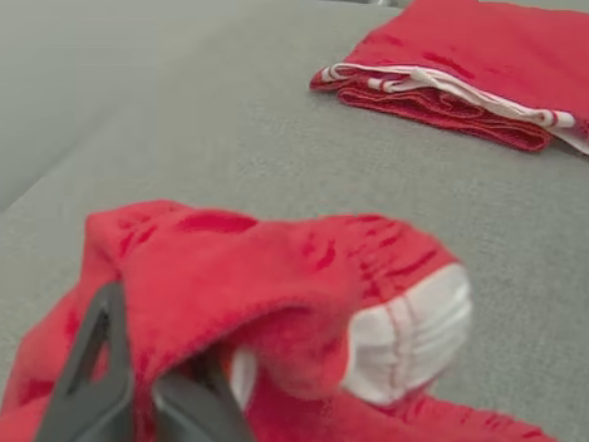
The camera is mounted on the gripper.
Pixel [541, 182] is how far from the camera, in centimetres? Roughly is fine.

47 cm.

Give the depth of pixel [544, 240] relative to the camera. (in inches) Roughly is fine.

17 in.

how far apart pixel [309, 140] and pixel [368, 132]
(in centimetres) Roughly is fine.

5 cm.

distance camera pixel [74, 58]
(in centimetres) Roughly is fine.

78 cm.

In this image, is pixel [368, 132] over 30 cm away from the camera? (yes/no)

Yes.

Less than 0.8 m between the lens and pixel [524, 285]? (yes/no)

Yes.

